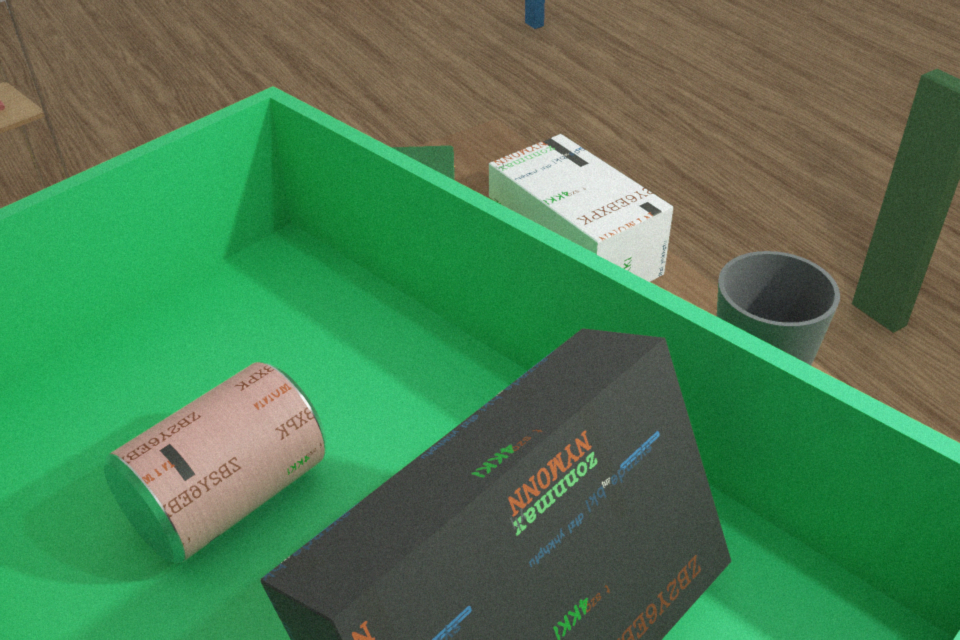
Estimate the camera's range to the spot at pixel 712,304. (Unit: centimeters) About 75 centimetres.
Measure the can near 216,460 to the box near 528,517, straight line. (Unit: centimeters) About 20 centimetres.
How far off is the box near 528,517 from whoever took this picture (centimeters)? About 44 centimetres.
Find the depth of the can near 216,460. (Unit: centimeters) About 55 centimetres.
I need the depth offset of the spot at pixel 889,111 relative to the spot at pixel 153,379, please. (Unit: centimeters) About 199 centimetres.
Which sits in front relative to the camera, the spot at pixel 165,127 or the spot at pixel 883,633? The spot at pixel 883,633.
Tell me the distance between the camera and the spot at pixel 587,142. (Unit: centimeters) About 259 centimetres.
